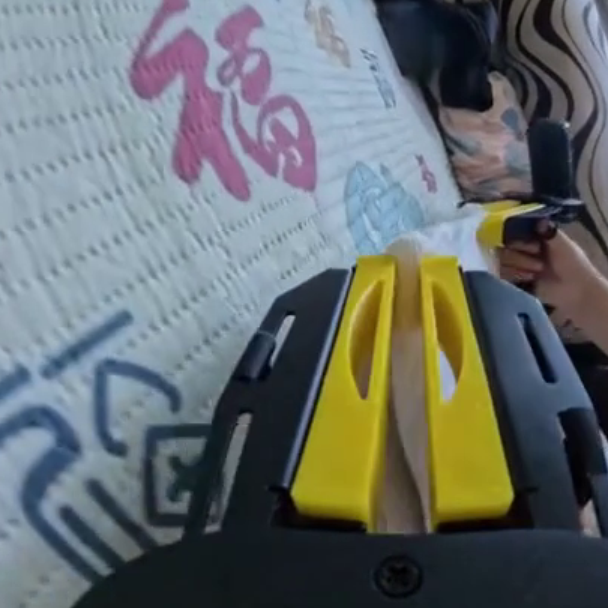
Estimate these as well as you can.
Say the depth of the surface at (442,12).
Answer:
599 mm or so.
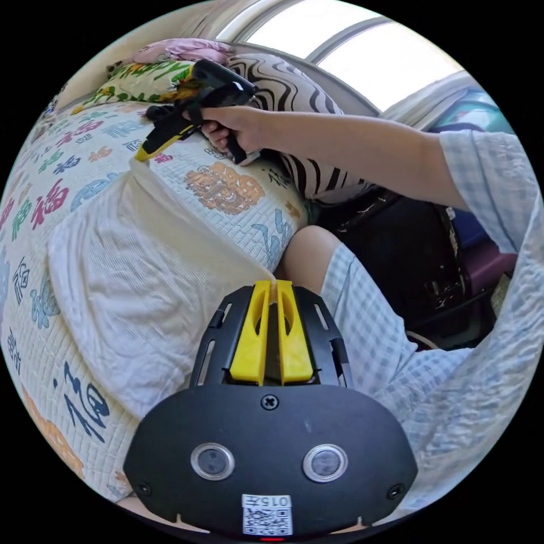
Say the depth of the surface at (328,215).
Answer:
605 mm or so.
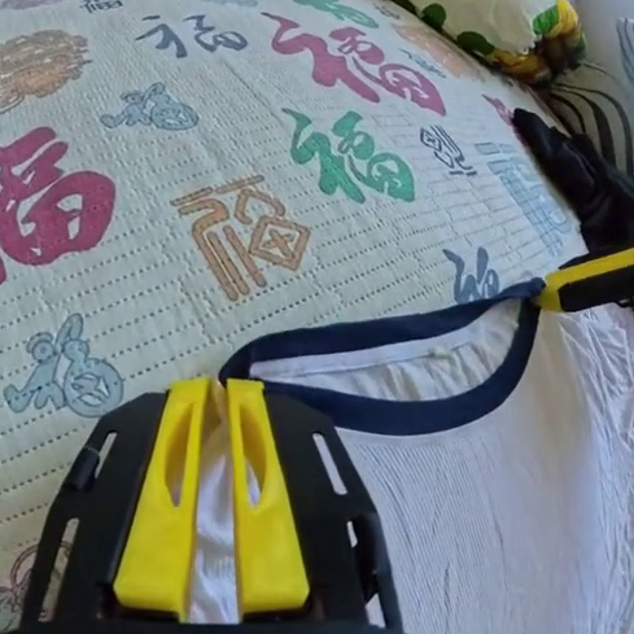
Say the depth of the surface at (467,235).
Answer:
371 mm or so.
